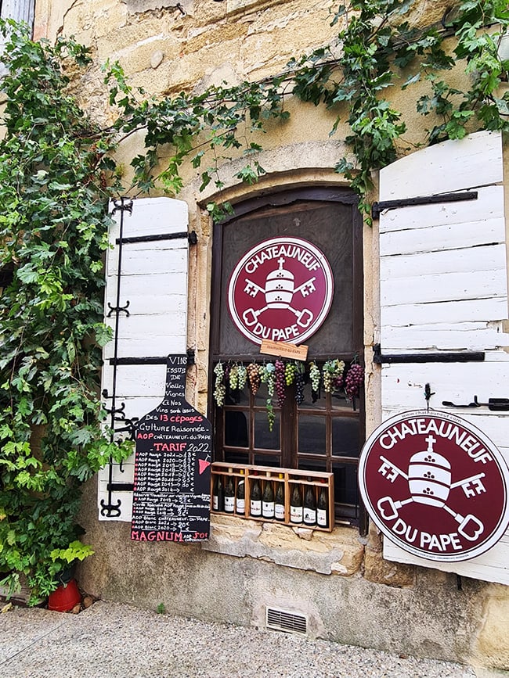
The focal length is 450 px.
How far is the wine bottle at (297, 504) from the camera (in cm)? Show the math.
Edges: (296, 484), (296, 524)
Real span ≈ 24.4 cm
Apparent span = 524 - 484 = 40 px
Depth = focal length × real span / apparent span = 450 × 24.4 / 40 = 274.5 cm
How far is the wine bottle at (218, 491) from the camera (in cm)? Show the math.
Edges: (218, 475), (217, 512)
Real span ≈ 24.4 cm
Apparent span = √((218 - 217)² + (512 - 475)²) = 37 px
Depth = focal length × real span / apparent span = 450 × 24.4 / 37 = 296.8 cm
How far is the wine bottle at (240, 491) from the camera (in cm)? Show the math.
Edges: (241, 473), (241, 515)
Real span ≈ 27.3 cm
Apparent span = 515 - 473 = 42 px
Depth = focal length × real span / apparent span = 450 × 27.3 / 42 = 292.5 cm
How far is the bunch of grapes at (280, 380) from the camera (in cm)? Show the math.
Edges: (279, 359), (281, 406)
Real span ≈ 29.0 cm
Apparent span = √((281 - 279)² + (406 - 359)²) = 47 px
Depth = focal length × real span / apparent span = 450 × 29.0 / 47 = 277.7 cm
